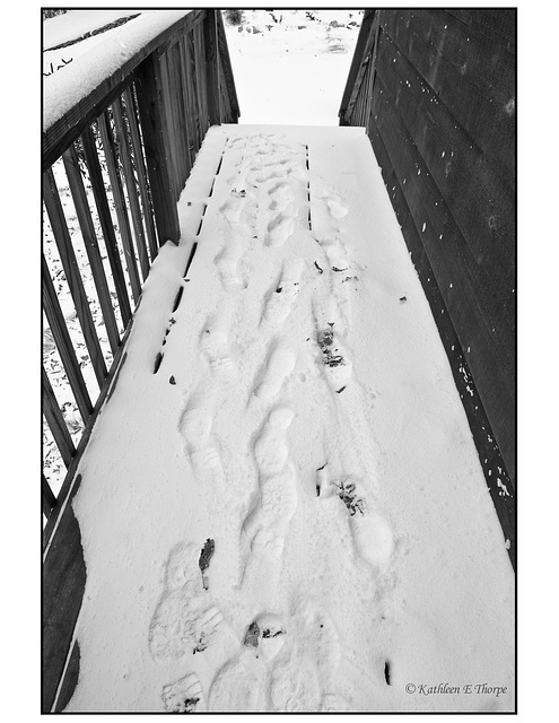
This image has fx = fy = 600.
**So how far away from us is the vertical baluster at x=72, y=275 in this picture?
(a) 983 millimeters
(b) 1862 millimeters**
b

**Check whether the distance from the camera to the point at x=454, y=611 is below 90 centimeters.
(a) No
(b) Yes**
a

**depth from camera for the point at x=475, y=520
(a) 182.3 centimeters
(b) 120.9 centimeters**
a

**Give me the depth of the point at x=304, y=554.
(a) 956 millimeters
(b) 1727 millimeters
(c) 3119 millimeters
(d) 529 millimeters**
b

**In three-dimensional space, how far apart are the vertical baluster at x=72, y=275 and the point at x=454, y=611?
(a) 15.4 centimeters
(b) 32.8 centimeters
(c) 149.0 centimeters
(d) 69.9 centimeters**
c

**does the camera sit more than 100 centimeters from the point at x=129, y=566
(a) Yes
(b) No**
a

